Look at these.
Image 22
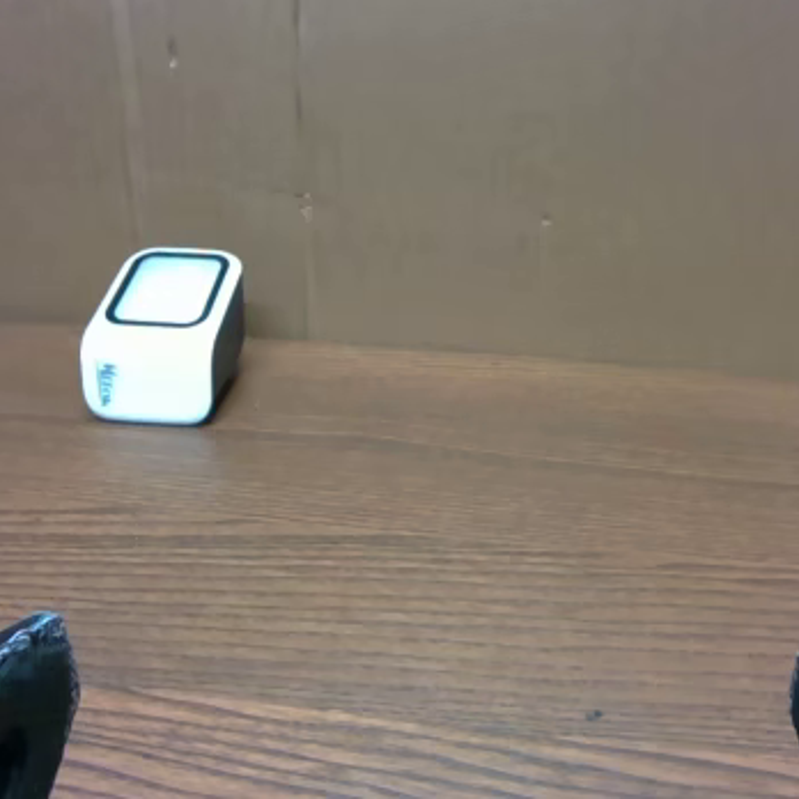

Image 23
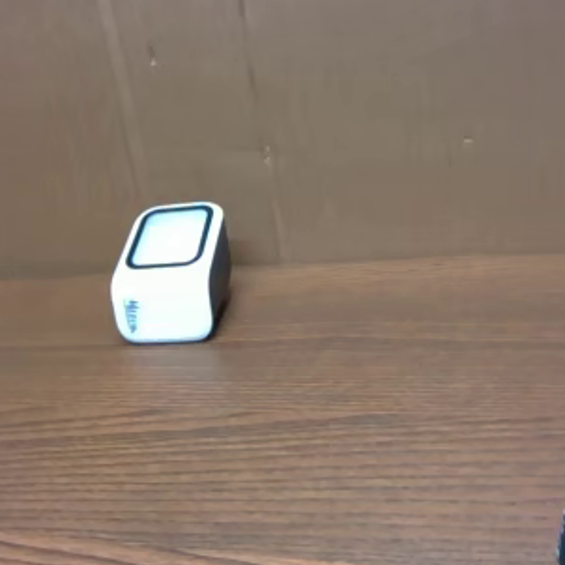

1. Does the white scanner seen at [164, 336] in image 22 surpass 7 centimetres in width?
Yep.
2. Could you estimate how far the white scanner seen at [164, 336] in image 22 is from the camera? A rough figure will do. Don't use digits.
Forty-nine centimetres.
